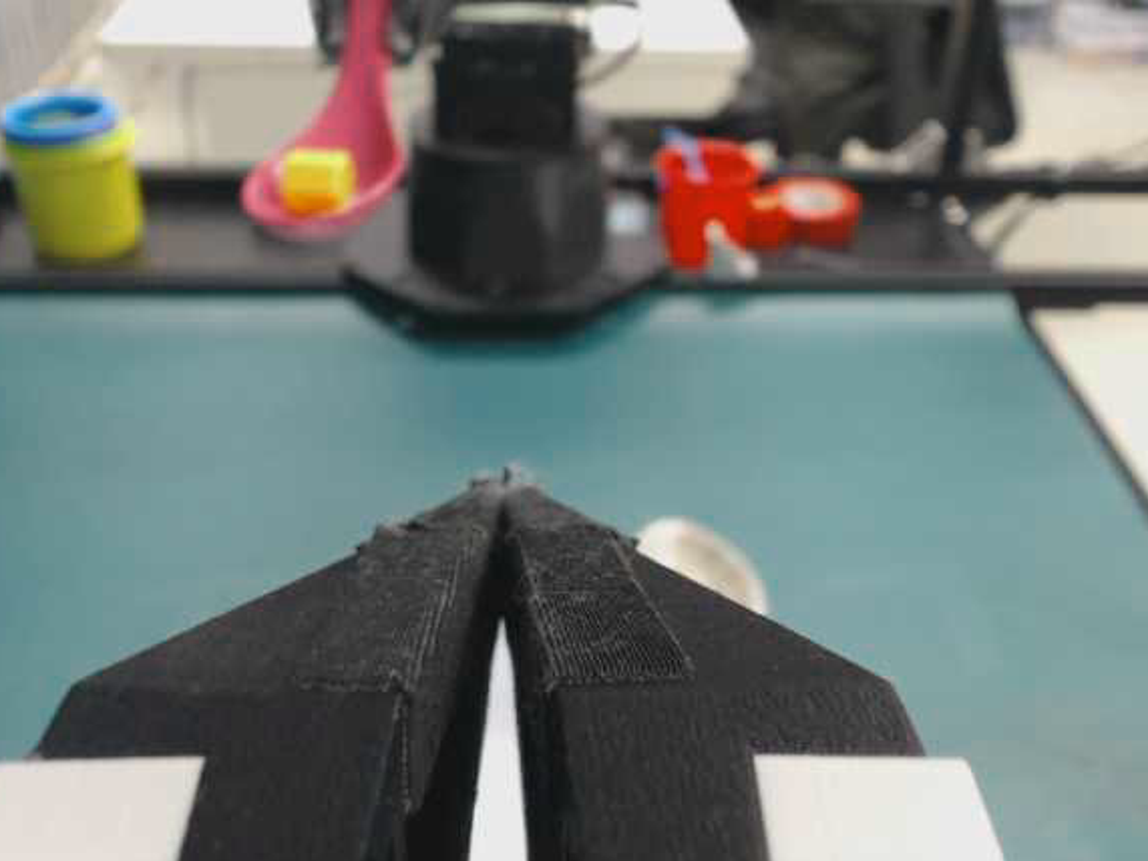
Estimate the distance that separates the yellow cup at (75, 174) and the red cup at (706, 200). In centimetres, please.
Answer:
Approx. 36.2 cm.
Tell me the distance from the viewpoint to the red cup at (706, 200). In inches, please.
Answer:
Approx. 30.0 in.
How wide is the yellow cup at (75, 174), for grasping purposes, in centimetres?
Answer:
Approx. 6.7 cm.
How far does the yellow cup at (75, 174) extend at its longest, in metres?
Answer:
Approx. 0.101 m.
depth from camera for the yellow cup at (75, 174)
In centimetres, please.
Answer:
Approx. 70.8 cm.
